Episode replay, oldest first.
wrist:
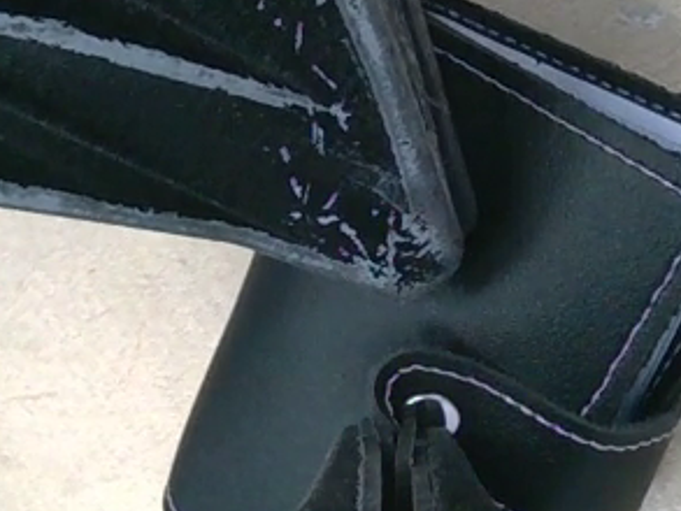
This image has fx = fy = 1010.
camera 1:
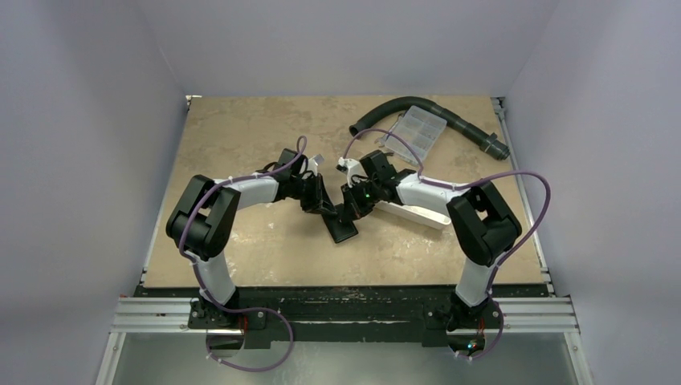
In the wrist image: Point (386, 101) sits eleven centimetres from the camera.
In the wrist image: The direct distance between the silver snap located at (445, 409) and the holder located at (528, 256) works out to three centimetres.
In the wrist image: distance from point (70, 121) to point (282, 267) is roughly six centimetres
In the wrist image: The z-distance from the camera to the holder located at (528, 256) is fourteen centimetres.
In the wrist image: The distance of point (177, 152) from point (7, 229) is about fourteen centimetres.
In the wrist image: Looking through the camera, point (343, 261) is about thirteen centimetres away.
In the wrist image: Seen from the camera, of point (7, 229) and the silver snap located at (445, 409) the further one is point (7, 229).
